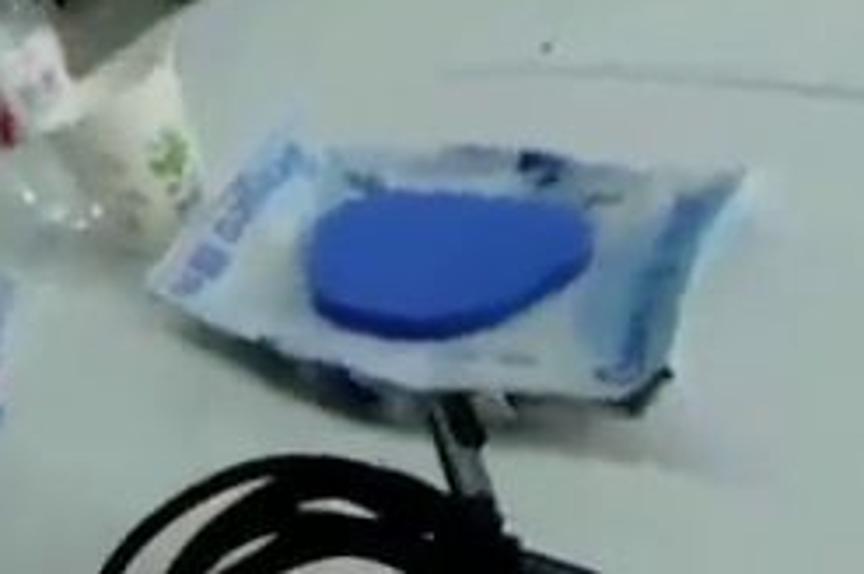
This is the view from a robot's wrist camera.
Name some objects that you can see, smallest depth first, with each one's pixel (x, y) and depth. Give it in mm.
paper cup: [124, 134], 280 mm
blue wet wipes pack: [236, 267], 282 mm

